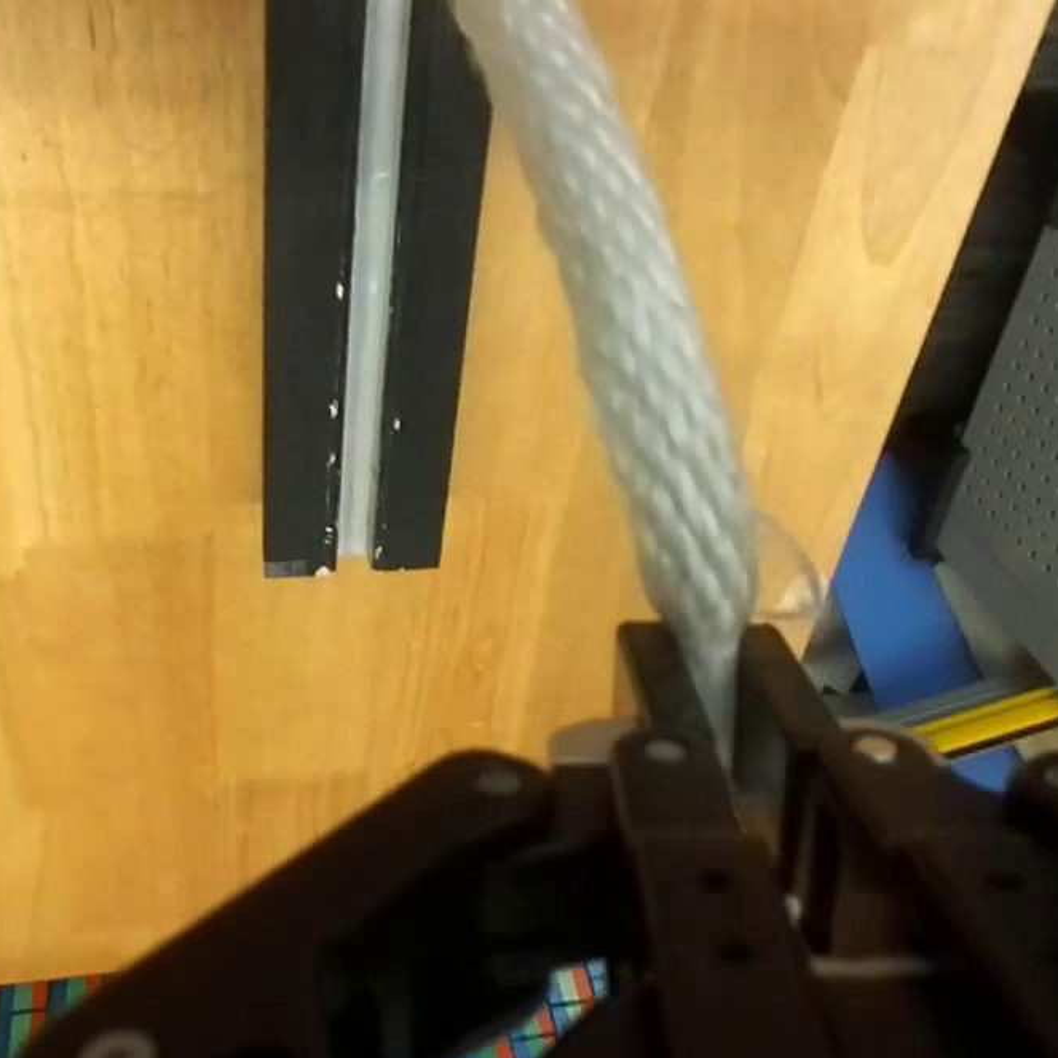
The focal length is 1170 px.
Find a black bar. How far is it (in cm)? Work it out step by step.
Location: (296, 332)
Edge pixels: (264, 285), (346, 289)
Size in pixels = √((346 - 264)² + (289 - 285)²) = 82 px
Real size ≈ 2.6 cm
Distance from the camera = focal length · real size / size in pixels = 1170 · 2.6 / 82 = 37.1 cm
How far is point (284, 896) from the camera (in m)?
0.10
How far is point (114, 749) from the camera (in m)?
0.55
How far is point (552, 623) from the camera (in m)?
0.57
